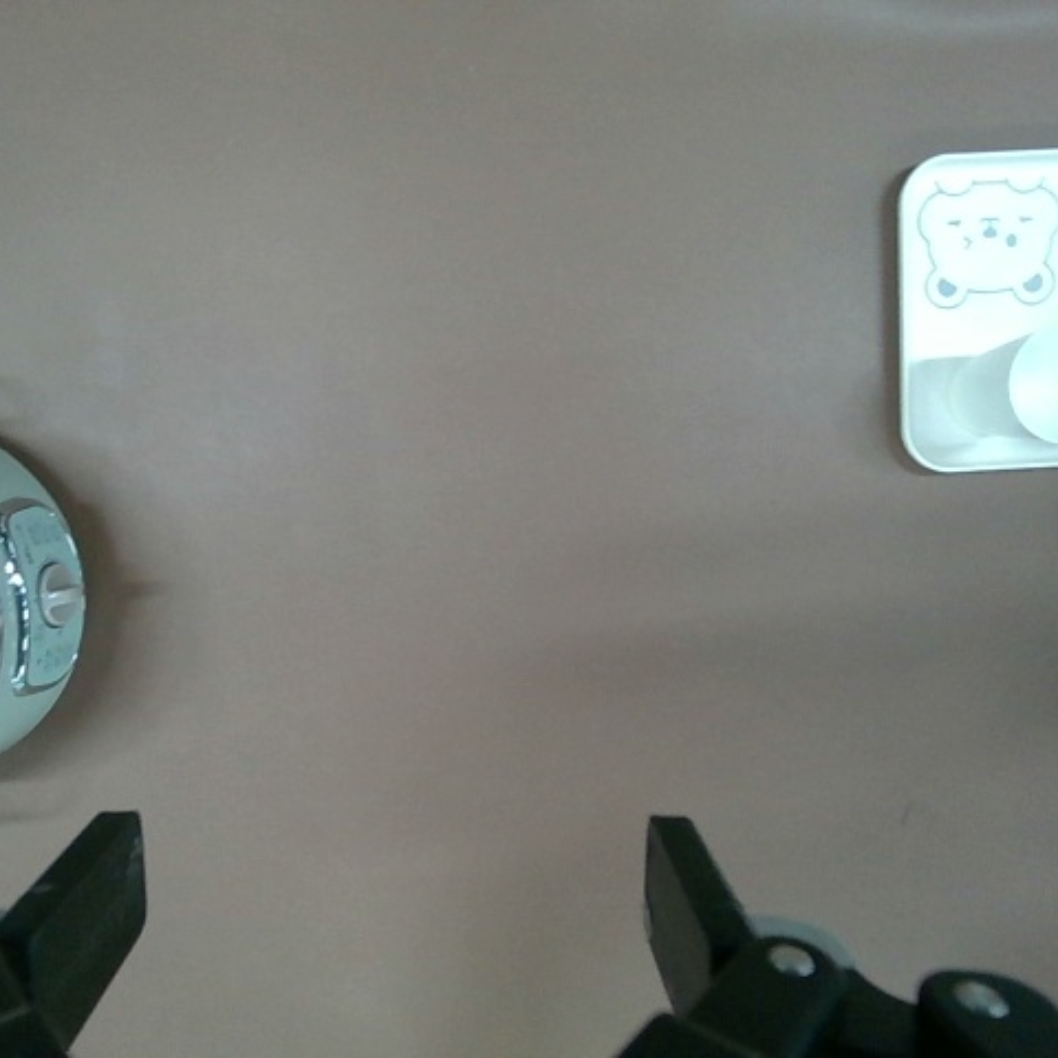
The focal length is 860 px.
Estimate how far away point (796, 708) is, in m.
0.630
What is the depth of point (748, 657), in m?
0.627
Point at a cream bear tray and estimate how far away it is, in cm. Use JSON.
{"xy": [1026, 241], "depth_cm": 60.4}
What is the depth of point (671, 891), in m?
0.134
